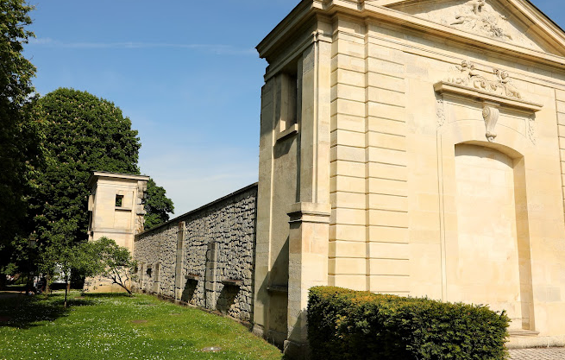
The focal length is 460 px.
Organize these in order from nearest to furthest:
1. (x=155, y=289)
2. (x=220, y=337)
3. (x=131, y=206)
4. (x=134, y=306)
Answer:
(x=220, y=337)
(x=134, y=306)
(x=155, y=289)
(x=131, y=206)

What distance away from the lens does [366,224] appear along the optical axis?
8.93 meters

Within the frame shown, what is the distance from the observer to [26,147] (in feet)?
44.3

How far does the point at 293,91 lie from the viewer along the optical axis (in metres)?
11.4

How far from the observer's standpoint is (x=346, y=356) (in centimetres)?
624

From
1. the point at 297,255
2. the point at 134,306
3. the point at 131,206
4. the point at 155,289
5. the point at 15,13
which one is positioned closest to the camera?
the point at 297,255

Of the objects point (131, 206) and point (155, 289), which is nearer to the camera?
point (155, 289)

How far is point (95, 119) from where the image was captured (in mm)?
30993

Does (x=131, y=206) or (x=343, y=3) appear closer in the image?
(x=343, y=3)

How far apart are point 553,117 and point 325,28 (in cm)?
659

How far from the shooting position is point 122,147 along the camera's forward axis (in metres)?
33.2

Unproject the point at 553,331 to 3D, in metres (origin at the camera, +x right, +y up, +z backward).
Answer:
(6.27, -3.49, -10.63)

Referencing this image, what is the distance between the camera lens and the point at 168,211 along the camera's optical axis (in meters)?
41.3

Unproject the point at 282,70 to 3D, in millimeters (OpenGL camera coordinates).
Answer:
(0, 2685, -11139)

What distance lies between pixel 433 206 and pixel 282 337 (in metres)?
4.19

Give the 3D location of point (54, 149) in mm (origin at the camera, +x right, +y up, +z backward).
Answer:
(-14542, 1934, -29221)

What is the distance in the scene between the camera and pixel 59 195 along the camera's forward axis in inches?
1144

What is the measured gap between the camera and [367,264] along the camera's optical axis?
8.76m

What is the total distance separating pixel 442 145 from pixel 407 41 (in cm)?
244

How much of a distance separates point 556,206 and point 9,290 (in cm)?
3126

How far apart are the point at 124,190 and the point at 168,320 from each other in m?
17.9

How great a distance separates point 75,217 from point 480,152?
2548 centimetres

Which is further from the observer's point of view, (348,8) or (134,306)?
(134,306)
